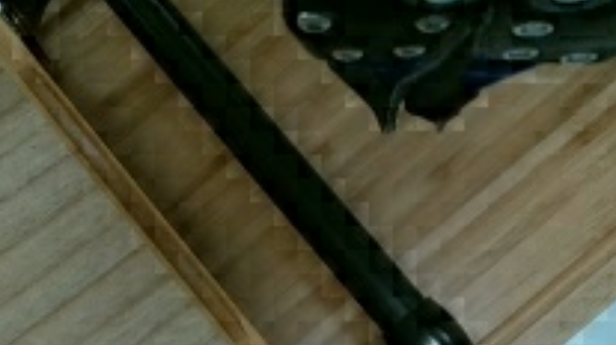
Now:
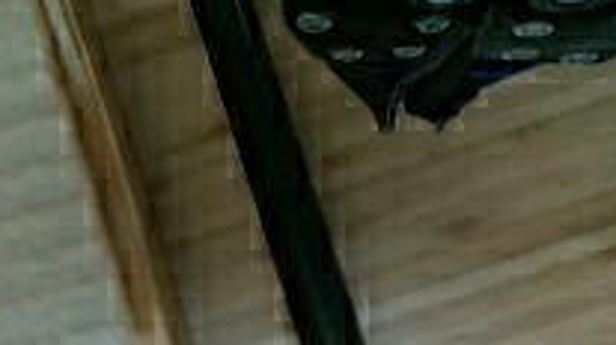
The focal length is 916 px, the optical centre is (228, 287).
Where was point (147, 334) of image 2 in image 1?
[242, 339]
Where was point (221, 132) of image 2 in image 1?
[222, 164]
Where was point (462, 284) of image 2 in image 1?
[468, 212]
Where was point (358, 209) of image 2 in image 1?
[358, 183]
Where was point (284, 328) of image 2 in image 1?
[341, 301]
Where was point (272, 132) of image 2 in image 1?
[274, 146]
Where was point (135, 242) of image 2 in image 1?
[205, 273]
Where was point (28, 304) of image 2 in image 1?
out of view
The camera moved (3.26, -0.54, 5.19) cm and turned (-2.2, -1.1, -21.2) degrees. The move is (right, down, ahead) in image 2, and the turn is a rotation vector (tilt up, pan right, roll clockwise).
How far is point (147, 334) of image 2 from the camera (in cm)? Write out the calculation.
Match in image 1: (242, 339)
Lens distortion: small
With the camera's turn undone = (242, 339) rotated by (2.2, 1.1, 21.2) degrees = (246, 309)
Disparity in x = 246 - 147 = 99 px
Pixels from centre = 246 - 228 = 18 px
Depth = (focal length * move right - pixels from centre * move ahead) / disparity = (916 * 3.26 - 18 * 5.19) / 99 = (2986.16 - 93.42) / 99 = 2892.74 / 99 = 29.2 cm
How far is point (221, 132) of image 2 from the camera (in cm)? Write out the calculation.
Match in image 1: (222, 164)
Lens distortion: small
With the camera's turn undone = (222, 164) rotated by (2.2, 1.1, 21.2) degrees = (291, 138)
Disparity in x = 291 - 221 = 70 px
Pixels from centre = 291 - 228 = 63 px
Depth = (focal length * move right - pixels from centre * move ahead) / disparity = (916 * 3.26 - 63 * 5.19) / 70 = (2986.16 - 326.97) / 70 = 2659.19 / 70 = 38.0 cm
